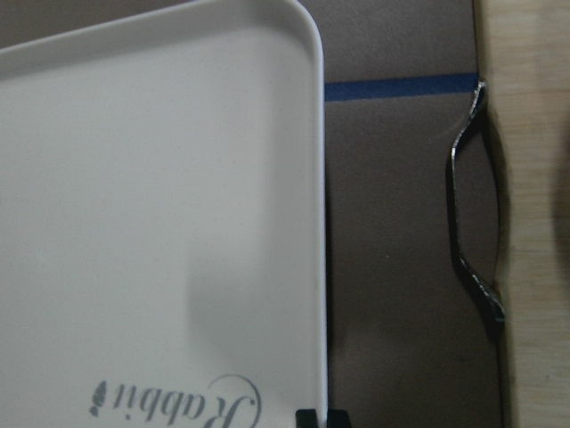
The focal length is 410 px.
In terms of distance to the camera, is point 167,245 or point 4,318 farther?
point 4,318

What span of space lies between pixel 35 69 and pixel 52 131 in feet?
0.140

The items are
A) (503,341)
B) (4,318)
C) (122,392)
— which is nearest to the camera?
(503,341)

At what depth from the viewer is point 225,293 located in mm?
203

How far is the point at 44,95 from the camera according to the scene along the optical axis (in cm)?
24.3

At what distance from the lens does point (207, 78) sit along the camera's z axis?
8.41 inches

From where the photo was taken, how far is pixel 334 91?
0.728 feet

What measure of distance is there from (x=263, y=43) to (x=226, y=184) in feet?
0.243

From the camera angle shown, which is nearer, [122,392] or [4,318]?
[122,392]

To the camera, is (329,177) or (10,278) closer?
(329,177)

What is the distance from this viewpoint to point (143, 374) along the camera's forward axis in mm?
210

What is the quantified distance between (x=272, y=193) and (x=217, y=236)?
0.114 ft

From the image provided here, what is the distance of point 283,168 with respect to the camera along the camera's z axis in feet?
0.663

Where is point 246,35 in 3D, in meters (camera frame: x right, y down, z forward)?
(-0.020, -0.091, 0.211)

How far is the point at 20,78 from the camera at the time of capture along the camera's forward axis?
9.87 inches

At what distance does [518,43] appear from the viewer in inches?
7.61

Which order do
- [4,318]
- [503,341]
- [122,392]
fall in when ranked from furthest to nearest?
[4,318] > [122,392] > [503,341]

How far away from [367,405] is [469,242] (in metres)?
0.096

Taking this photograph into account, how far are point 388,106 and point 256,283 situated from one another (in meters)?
0.114

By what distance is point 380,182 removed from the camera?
0.214 metres

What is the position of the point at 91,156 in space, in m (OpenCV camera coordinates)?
(-0.108, -0.031, 0.229)

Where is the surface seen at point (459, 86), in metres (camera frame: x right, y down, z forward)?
(0.089, -0.065, 0.211)

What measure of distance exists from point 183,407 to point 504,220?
18.0 cm
